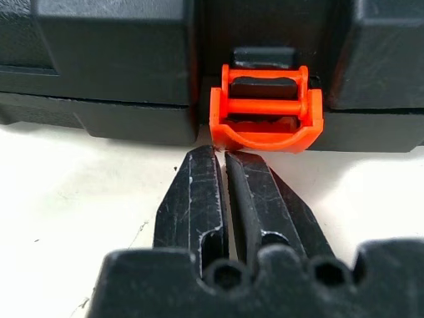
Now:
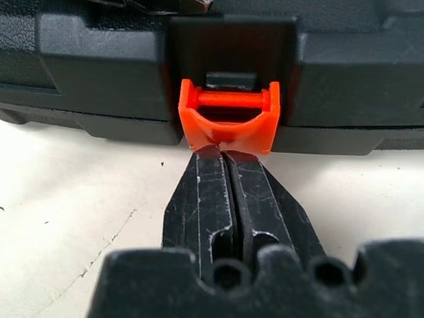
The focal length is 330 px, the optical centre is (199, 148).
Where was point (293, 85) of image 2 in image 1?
[346, 54]
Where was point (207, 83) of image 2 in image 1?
[236, 61]
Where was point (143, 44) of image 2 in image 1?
[167, 1]
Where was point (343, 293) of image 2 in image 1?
on the gripper
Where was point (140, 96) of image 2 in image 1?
[158, 72]
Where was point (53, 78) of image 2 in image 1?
[50, 51]
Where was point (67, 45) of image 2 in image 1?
[71, 4]
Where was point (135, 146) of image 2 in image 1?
[142, 146]
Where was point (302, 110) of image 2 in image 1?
[353, 87]
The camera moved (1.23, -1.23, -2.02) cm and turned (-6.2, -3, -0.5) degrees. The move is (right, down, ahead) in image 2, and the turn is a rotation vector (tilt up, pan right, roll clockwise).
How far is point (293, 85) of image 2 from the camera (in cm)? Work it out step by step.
Same point in image 1: (346, 54)
Lens distortion: small
Without the rotation = (346, 54) rotated by (6.2, 3, 0.5) degrees = (374, 12)
Parallax in x = 374 - 293 = 81 px
Pixels from centre = 374 - 199 = 175 px
Depth = (focal length * move right - pixels from centre * move ahead) / parallax = (330 * 1.23 - 175 * (-2.02)) / 81 = (405.9 - (-353.5)) / 81 = 759.4 / 81 = 9.4 cm
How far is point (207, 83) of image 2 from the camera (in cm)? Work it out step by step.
Same point in image 1: (236, 61)
Lens distortion: small
Without the rotation = (236, 61) rotated by (6.2, 3, 0.5) degrees = (256, 21)
Parallax in y = 21 - 83 = -62 px
Pixels from centre = 21 - 148 = -127 px
Depth = (focal length * move down - pixels from centre * move ahead) / parallax = (330 * (-1.23) - (-127) * (-2.02)) / (-62) = (-405.9 - 256.54) / (-62) = -662.44 / (-62) = 10.7 cm
